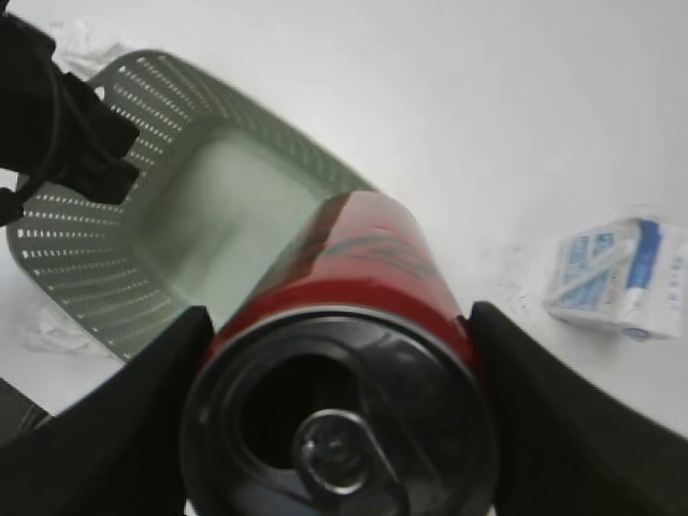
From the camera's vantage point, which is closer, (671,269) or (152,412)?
(152,412)

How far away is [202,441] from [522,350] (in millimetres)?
58

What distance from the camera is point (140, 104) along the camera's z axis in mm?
338

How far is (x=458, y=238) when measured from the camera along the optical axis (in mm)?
396

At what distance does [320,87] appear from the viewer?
16.15 inches

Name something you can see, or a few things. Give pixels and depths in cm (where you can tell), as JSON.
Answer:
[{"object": "can", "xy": [355, 258]}, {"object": "basket", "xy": [98, 235], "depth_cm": 36.6}]

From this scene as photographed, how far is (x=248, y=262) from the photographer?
0.40m

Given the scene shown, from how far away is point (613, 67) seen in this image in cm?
40.8

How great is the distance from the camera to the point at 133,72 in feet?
1.04

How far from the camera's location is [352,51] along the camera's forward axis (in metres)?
0.41

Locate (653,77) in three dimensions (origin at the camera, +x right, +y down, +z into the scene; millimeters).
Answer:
(235, -123, 407)

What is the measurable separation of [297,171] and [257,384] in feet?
1.06

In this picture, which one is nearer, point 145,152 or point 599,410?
point 599,410

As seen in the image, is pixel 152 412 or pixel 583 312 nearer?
pixel 152 412

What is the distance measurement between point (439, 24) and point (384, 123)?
0.09m

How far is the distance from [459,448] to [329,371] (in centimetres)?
2.5

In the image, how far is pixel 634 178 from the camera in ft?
1.31

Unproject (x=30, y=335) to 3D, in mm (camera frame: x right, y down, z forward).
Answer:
(-234, 72, 396)
